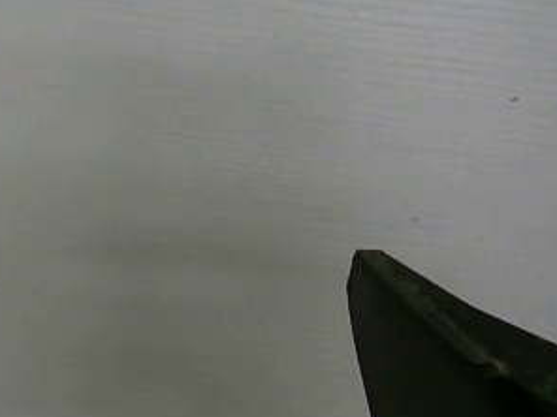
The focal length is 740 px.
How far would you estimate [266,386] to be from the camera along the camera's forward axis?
0.33 m

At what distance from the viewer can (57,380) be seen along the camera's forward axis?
0.33 meters

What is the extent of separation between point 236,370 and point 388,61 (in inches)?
5.77

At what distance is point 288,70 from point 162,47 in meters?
0.05

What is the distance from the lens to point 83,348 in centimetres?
32.5

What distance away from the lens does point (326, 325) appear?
0.32m

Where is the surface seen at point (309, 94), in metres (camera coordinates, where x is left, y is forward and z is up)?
(-0.012, 0.302, 0.046)

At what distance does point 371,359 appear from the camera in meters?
0.14

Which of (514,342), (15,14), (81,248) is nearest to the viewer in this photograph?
(514,342)

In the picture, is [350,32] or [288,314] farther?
[288,314]

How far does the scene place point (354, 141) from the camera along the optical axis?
30.6 centimetres

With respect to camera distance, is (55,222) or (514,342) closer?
(514,342)

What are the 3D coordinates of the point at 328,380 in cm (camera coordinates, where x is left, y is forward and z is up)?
(-2.1, 32.9, -7.4)

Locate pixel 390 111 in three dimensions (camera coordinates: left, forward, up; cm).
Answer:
(-4.4, 30.4, 3.9)

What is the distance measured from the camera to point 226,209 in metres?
0.31

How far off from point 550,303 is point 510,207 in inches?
1.73

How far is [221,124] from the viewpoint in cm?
30.4

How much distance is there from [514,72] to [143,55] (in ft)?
0.48

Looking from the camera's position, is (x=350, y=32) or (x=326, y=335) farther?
(x=326, y=335)

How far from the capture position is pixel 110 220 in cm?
31.3

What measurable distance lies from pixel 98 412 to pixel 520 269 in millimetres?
192

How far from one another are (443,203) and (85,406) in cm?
18.0

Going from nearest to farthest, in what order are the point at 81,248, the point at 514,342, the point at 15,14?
1. the point at 514,342
2. the point at 15,14
3. the point at 81,248
